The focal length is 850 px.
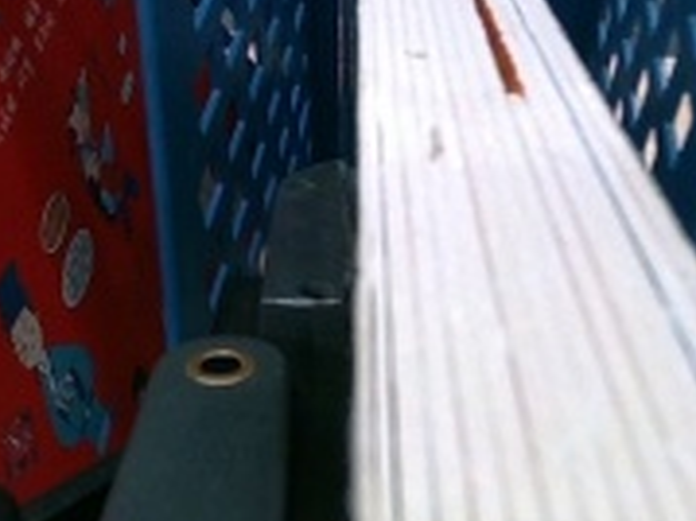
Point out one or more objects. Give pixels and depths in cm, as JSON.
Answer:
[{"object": "blue divider", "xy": [227, 5], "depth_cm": 15.1}]

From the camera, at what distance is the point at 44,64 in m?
0.153

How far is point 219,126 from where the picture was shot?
15.6 centimetres

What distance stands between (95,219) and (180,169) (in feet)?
0.146

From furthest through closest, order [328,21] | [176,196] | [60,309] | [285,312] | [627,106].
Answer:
[328,21], [627,106], [60,309], [176,196], [285,312]

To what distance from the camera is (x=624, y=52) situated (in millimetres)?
189

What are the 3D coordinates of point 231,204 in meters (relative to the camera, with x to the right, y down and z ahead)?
(-0.024, -0.012, 0.171)

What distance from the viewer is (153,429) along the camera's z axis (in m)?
0.072

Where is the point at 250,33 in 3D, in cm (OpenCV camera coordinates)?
(-2.0, -4.6, 16.8)

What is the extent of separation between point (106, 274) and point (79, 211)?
0.056ft

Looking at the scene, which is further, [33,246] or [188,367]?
[33,246]

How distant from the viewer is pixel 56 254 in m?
0.155

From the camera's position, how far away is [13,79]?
0.470ft

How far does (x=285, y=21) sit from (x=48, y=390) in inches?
4.09

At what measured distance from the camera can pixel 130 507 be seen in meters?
0.065

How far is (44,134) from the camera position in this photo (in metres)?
0.153

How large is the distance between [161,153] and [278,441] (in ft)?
0.218

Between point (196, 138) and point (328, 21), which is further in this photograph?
point (328, 21)
